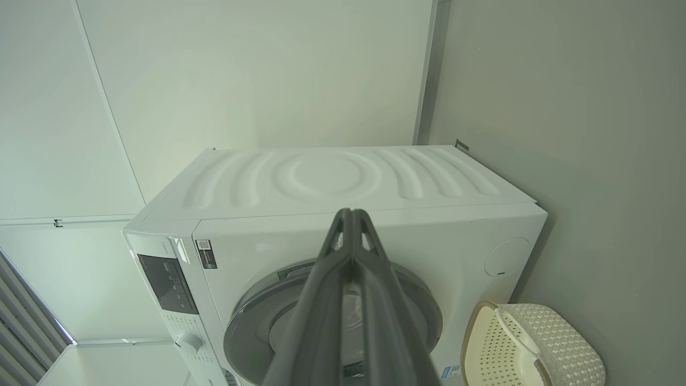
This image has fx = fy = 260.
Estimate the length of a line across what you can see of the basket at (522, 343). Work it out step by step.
Actual span: about 22.5 cm
Endpoints: (463, 343), (588, 343)
Span in the image = 588 - 463 = 125 px
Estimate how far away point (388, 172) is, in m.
0.635
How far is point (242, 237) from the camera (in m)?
0.414
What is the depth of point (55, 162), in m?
0.903
